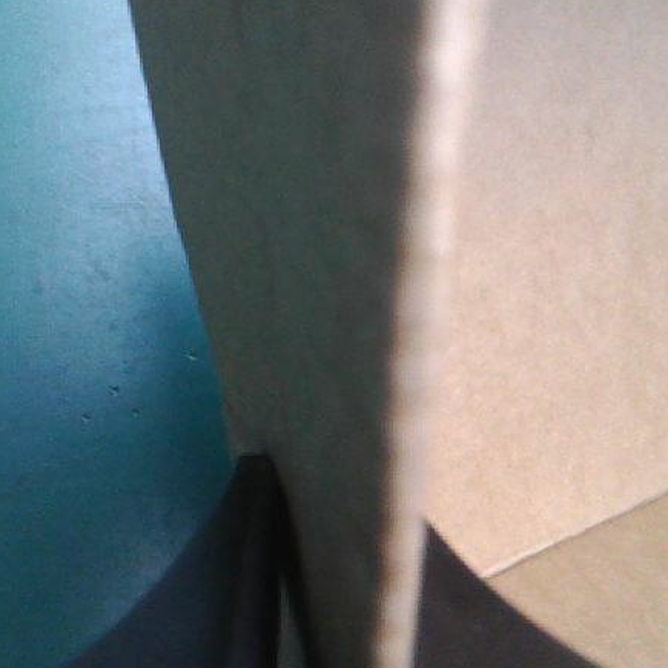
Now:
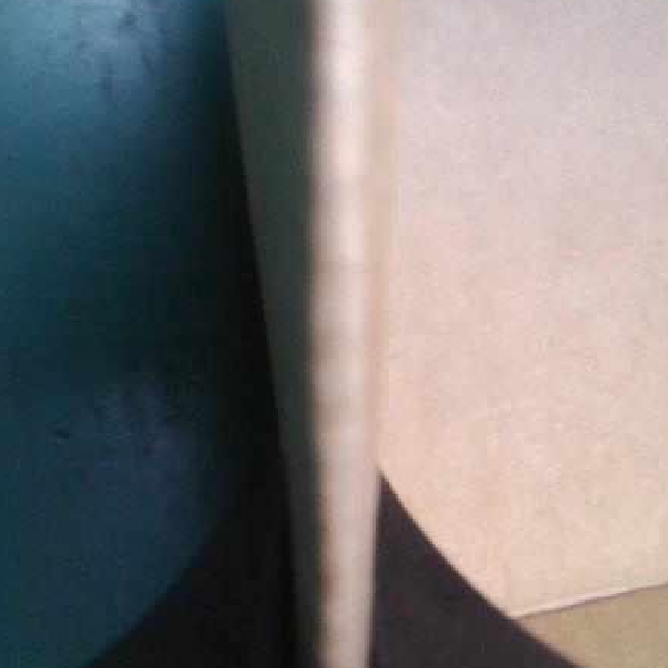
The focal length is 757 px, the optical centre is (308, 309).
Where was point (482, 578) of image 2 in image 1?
[430, 465]
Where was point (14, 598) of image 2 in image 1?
[137, 451]
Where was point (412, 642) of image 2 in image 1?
on the gripper
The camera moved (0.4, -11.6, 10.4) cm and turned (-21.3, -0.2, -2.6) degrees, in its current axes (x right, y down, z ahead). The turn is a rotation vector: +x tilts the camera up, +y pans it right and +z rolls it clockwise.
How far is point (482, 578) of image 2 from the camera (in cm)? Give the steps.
Same point in image 1: (430, 465)
Lens distortion: small
Without the rotation = (430, 465) rotated by (21.3, 0.2, 2.6) degrees = (431, 186)
Parallax in y = 186 − 578 = -392 px
Pixels from centre = 186 − 309 = -123 px
Depth = (focal length × move down − pixels from centre × move ahead) ÷ parallax = (757 × (-11.6) − (-123) × 10.4) ÷ (-392) = (-8781.2 − (-1279.2)) ÷ (-392) = -7502 ÷ (-392) = 19.1 cm
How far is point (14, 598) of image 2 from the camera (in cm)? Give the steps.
Same point in image 1: (137, 451)
Lens distortion: small
Without the rotation = (137, 451) rotated by (21.3, 0.2, 2.6) degrees = (140, 158)
Parallax in y = 158 − 598 = -440 px
Pixels from centre = 158 − 309 = -151 px
Depth = (focal length × move down − pixels from centre × move ahead) ÷ parallax = (757 × (-11.6) − (-151) × 10.4) ÷ (-440) = (-8781.2 − (-1570.4)) ÷ (-440) = -7210.8 ÷ (-440) = 16.4 cm
